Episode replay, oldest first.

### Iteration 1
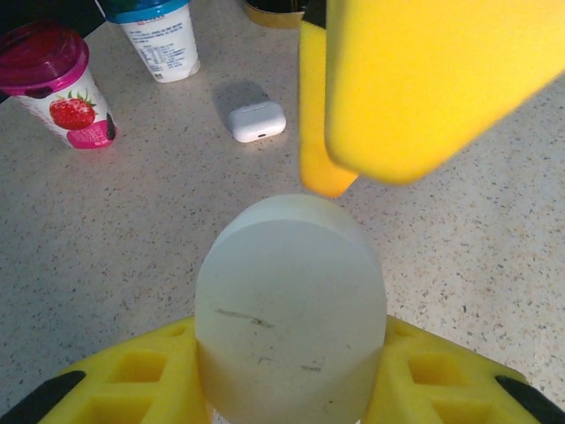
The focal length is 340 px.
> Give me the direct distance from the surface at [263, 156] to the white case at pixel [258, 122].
~1.4 inches
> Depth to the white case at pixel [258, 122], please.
~14.1 inches
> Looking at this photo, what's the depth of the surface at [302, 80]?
~4.9 inches
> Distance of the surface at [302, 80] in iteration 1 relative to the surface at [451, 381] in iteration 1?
~4.0 inches

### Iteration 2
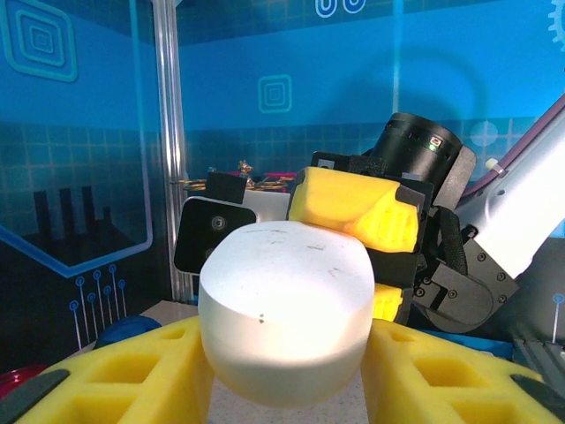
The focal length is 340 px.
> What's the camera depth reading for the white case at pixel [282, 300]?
~2.5 inches
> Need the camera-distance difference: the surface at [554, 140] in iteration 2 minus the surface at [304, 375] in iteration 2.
~7.2 inches
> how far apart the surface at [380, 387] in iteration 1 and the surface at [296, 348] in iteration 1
~0.7 inches

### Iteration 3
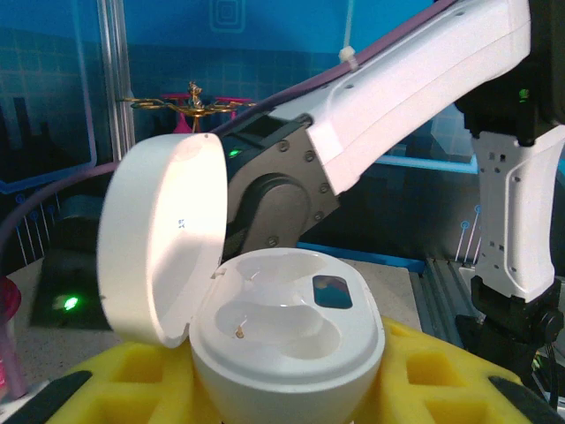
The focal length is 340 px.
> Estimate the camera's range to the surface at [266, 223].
~6.9 inches
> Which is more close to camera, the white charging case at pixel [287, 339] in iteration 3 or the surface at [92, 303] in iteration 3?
the white charging case at pixel [287, 339] in iteration 3
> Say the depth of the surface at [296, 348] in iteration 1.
~2.7 inches
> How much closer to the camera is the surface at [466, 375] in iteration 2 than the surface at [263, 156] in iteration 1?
11.5 inches
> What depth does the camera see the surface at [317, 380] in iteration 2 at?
~2.5 inches
